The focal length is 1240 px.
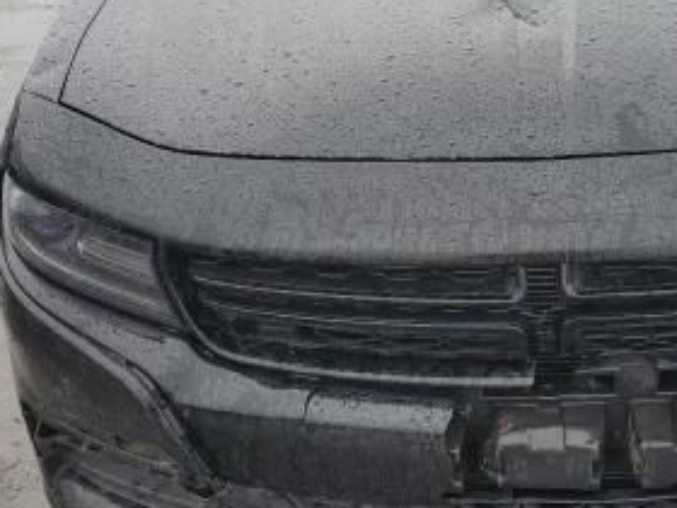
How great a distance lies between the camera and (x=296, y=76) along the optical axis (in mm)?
1952

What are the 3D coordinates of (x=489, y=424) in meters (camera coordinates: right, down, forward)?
(0.20, 0.23, 1.67)

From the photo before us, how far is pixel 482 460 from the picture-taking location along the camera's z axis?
1.68 metres

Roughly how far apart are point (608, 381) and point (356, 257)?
0.37 meters

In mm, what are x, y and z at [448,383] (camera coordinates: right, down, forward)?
(149, 173, 1680)

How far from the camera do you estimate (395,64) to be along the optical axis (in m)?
1.93

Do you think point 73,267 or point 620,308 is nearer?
point 620,308

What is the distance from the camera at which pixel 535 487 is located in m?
1.67

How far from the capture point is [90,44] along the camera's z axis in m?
2.20

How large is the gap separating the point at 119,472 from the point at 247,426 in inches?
12.4

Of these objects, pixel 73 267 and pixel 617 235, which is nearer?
pixel 617 235

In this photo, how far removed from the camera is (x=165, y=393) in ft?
5.91

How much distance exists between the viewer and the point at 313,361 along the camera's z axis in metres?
1.75

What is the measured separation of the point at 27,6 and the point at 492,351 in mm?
6152

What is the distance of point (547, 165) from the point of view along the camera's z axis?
1.65m

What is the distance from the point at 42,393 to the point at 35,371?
35mm

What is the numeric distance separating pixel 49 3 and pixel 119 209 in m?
5.82

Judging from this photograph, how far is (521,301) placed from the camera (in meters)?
1.63

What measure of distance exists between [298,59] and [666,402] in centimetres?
81

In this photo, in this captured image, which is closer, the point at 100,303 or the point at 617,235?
the point at 617,235

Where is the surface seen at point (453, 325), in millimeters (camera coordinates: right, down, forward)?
(155, 96, 1673)
